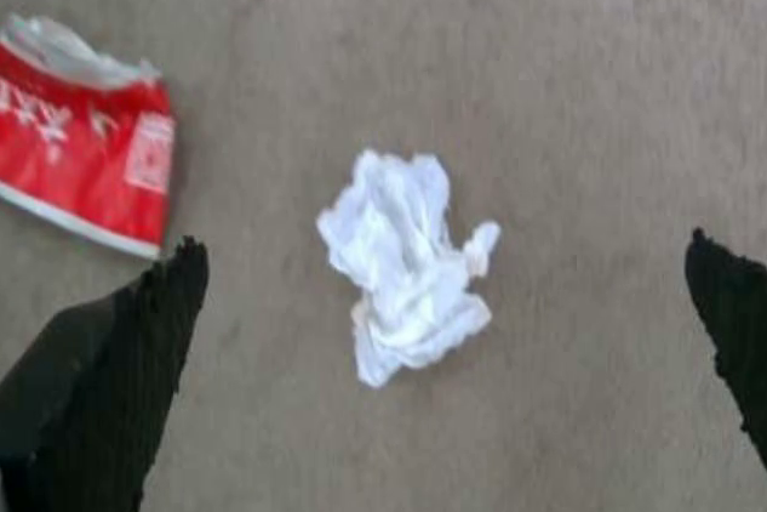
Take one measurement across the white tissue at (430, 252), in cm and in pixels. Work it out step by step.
True span ≈ 9.2 cm
Opposite edges: (347, 276), (498, 234)
Span in pixels = √((498 − 347)² + (276 − 234)²) = 157 px
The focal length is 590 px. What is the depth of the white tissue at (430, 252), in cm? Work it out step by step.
Distance from the camera = focal length × true span / span in pixels = 590 × 9.2 / 157 = 34.6 cm
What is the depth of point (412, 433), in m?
0.342
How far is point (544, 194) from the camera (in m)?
0.376
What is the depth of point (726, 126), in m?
0.383
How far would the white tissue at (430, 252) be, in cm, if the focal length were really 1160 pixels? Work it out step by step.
Distance from the camera = focal length × true span / span in pixels = 1160 × 9.2 / 157 = 68.0 cm
